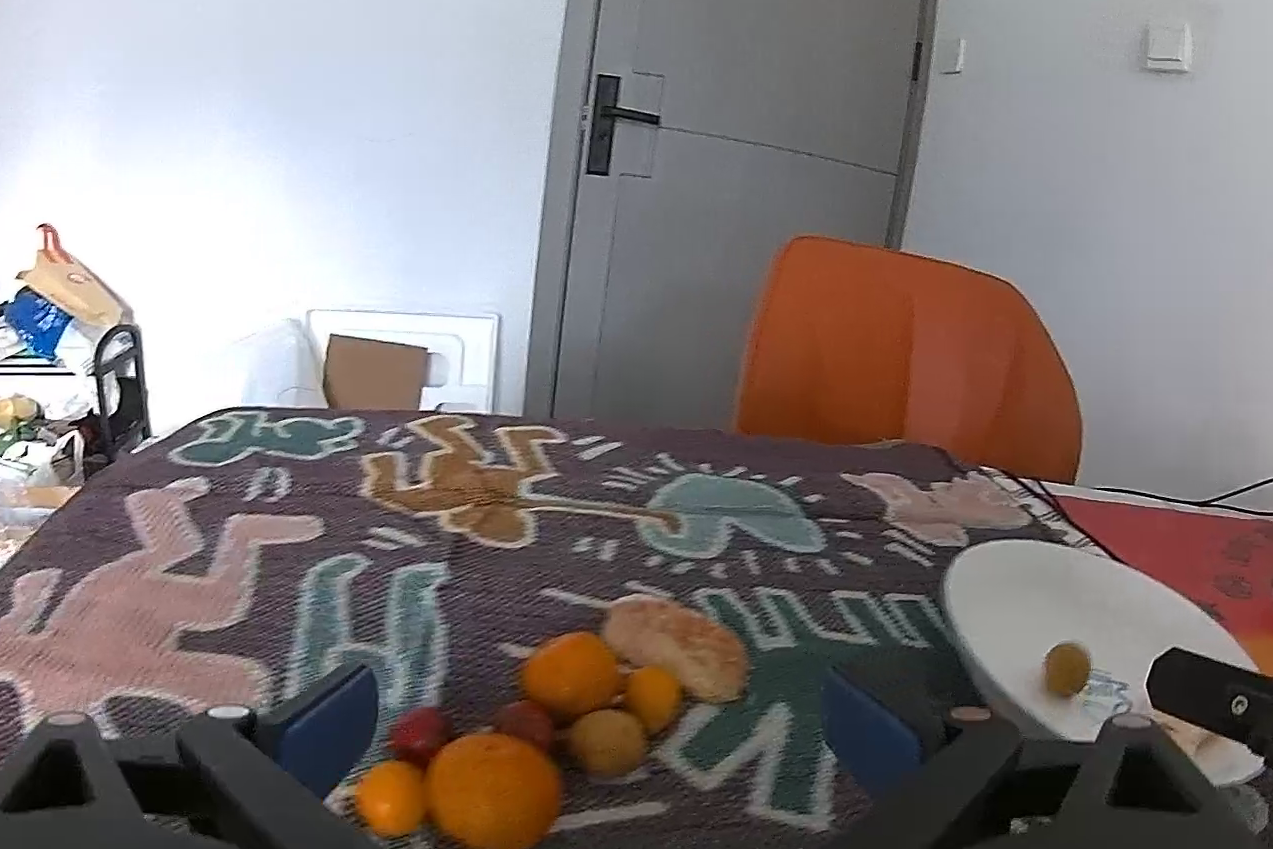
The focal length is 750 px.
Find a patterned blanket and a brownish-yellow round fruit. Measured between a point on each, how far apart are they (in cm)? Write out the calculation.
Patterned blanket: at (258, 551), depth: about 35.9 cm
Brownish-yellow round fruit: at (602, 741), depth: about 25.1 cm
Difference in the image plane: about 18.8 cm
Depth difference = 35.9 - 25.1 = 10.8 cm
Distance = sqrt(difference in the image plane^2 + depth difference^2) = sqrt(18.8^2 + 10.8^2) = 21.7 cm
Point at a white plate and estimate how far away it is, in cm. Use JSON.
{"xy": [1013, 596], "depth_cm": 36.5}
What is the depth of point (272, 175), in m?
1.486
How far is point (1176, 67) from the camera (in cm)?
74.5
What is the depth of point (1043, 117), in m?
1.118
